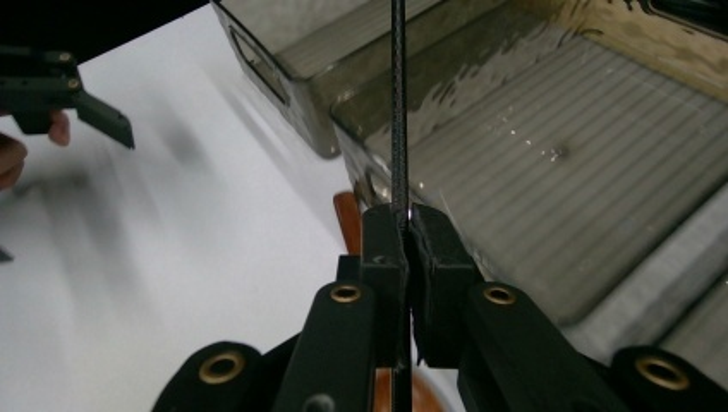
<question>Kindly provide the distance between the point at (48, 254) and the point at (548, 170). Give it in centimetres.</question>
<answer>Around 36.3 centimetres, point to point.</answer>
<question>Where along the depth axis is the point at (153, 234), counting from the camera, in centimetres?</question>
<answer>About 27.1 centimetres from the camera.</answer>
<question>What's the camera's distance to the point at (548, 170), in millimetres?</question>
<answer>That's 248 millimetres.</answer>
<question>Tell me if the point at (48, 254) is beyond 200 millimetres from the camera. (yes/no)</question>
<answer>yes</answer>
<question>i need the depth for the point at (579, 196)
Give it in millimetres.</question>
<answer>Around 236 millimetres.</answer>
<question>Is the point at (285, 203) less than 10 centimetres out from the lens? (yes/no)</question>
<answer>no</answer>
